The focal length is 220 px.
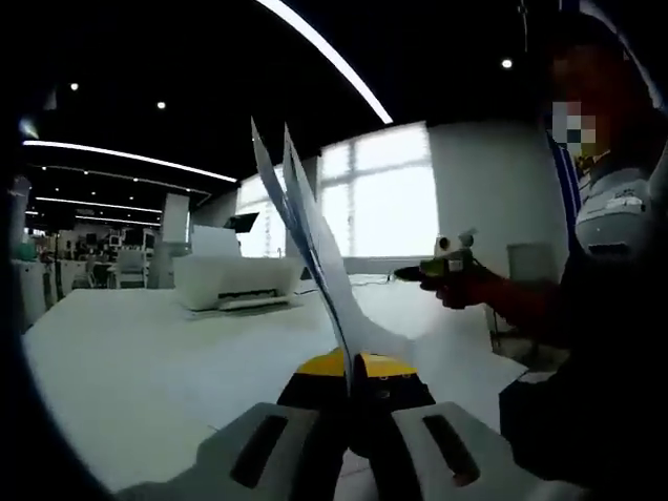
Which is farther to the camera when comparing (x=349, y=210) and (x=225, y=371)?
(x=349, y=210)

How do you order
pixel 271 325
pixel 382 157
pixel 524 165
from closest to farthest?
1. pixel 271 325
2. pixel 524 165
3. pixel 382 157

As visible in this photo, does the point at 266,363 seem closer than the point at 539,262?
Yes

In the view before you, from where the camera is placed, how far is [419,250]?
8.023 feet

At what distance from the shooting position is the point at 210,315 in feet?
1.59

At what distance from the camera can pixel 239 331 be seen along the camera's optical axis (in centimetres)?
39.0

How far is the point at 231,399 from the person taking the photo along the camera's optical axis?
0.543ft

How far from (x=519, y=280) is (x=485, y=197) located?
1.17m

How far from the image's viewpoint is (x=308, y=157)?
136.09 inches

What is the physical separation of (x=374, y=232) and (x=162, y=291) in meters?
2.44

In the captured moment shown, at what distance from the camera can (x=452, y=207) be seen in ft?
7.30

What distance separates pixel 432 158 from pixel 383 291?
7.081ft

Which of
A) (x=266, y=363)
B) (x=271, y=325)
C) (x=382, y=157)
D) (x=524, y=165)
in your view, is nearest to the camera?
(x=266, y=363)

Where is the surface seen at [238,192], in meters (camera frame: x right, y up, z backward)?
(-2.219, 1.327, -4.671)

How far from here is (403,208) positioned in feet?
8.46

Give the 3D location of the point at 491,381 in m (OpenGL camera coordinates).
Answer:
(0.169, -0.146, -0.164)

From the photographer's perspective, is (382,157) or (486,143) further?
(382,157)

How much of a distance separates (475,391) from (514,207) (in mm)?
2491

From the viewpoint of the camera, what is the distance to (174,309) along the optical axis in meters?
0.49

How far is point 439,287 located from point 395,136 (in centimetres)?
287.6

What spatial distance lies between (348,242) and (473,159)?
6.428ft

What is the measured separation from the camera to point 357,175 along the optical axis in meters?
2.97

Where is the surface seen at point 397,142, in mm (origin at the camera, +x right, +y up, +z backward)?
(836, 1463, -2637)
